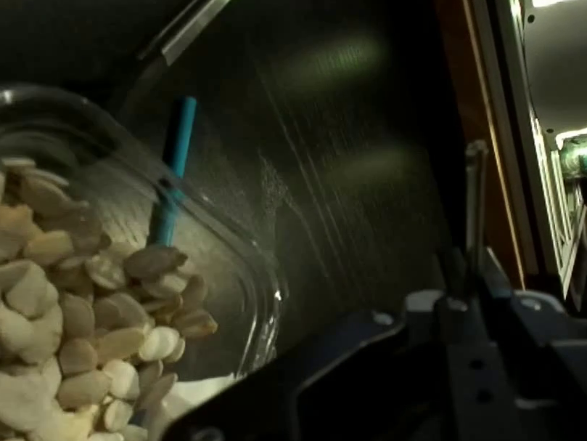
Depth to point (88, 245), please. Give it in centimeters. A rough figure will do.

Estimated at 22 cm.

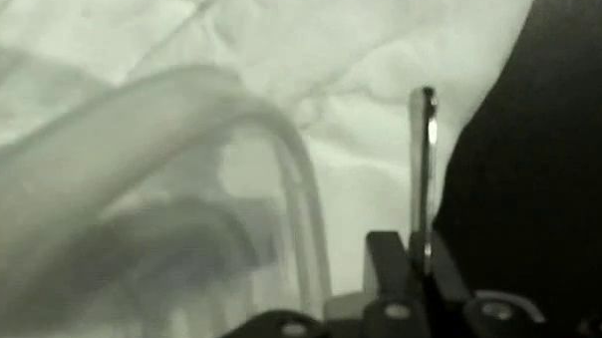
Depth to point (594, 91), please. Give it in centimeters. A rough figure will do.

Estimated at 23 cm.

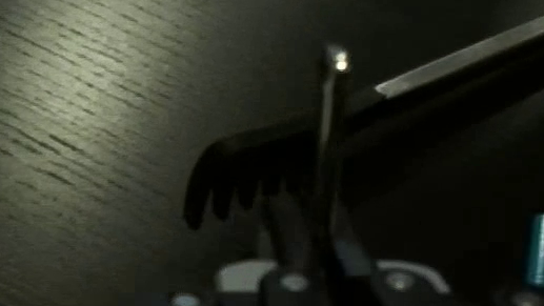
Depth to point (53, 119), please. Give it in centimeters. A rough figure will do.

Estimated at 27 cm.

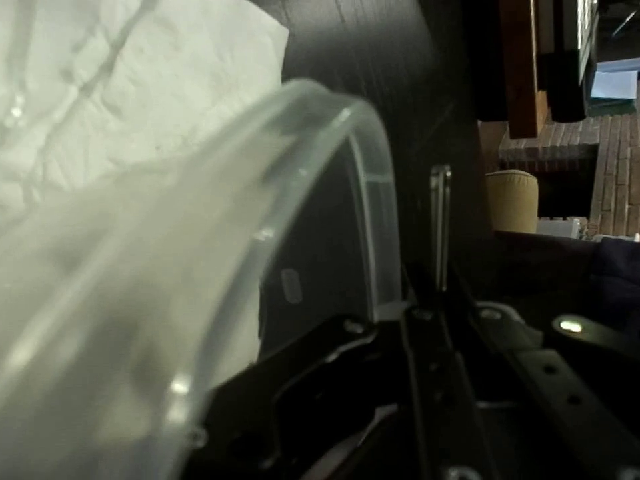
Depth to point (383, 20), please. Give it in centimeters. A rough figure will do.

Estimated at 32 cm.

